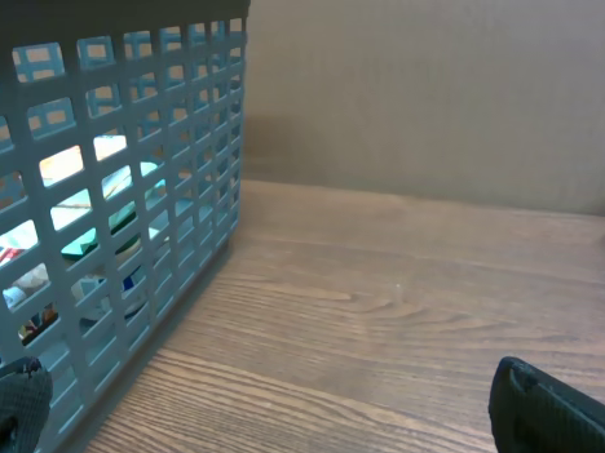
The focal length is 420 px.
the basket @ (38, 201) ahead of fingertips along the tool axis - 10.6 cm.
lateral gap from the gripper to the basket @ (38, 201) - Left: 10.2 cm.
